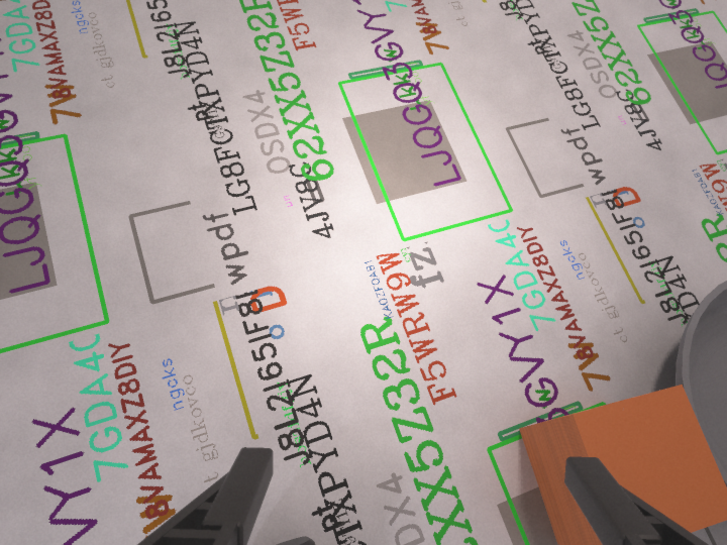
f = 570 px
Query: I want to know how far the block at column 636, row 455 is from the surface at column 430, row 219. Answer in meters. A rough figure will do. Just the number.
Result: 0.13
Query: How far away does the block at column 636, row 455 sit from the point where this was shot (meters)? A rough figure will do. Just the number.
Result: 0.20
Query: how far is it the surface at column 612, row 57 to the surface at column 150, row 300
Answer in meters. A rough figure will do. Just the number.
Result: 0.28
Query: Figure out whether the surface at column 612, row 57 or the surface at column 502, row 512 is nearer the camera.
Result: surface at column 502, row 512
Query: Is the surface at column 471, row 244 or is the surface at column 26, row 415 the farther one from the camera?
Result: surface at column 471, row 244
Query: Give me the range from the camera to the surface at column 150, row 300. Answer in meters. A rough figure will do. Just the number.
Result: 0.24
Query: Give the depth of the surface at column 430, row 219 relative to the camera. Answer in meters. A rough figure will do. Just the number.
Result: 0.27
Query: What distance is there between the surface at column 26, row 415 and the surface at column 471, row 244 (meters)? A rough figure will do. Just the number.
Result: 0.20
